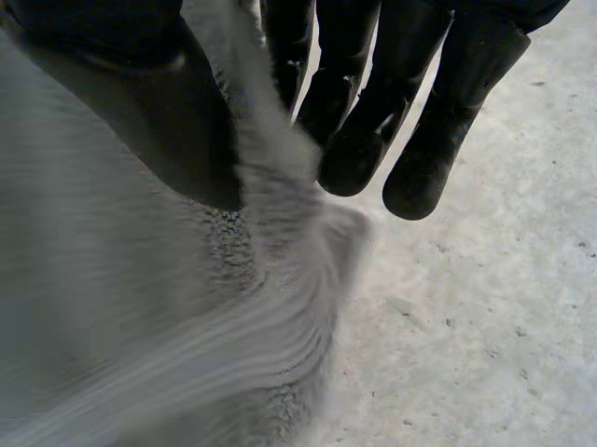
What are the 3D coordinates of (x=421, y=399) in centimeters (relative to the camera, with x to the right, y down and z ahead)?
(17.4, 24.9, 50.5)

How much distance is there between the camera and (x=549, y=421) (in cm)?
50.2

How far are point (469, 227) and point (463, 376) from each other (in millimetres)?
231

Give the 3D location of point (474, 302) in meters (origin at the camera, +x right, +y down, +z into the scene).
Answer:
(0.272, 0.124, 0.556)

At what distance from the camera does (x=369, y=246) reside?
0.581 m

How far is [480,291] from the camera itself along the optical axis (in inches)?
22.14

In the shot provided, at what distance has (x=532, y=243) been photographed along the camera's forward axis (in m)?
0.594

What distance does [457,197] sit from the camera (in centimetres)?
61.7

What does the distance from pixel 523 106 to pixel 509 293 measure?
372 millimetres

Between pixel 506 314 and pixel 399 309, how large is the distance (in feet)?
0.534

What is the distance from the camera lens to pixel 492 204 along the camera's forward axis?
616 mm

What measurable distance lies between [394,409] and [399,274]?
0.190 meters

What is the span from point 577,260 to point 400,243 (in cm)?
29.0

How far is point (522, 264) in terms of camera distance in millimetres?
580

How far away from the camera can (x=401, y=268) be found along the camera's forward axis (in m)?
0.569

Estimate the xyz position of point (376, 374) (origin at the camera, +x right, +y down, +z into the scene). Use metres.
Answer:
(0.114, 0.217, 0.513)

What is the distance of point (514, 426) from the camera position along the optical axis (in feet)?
1.636

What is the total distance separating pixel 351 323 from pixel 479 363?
19.2 cm
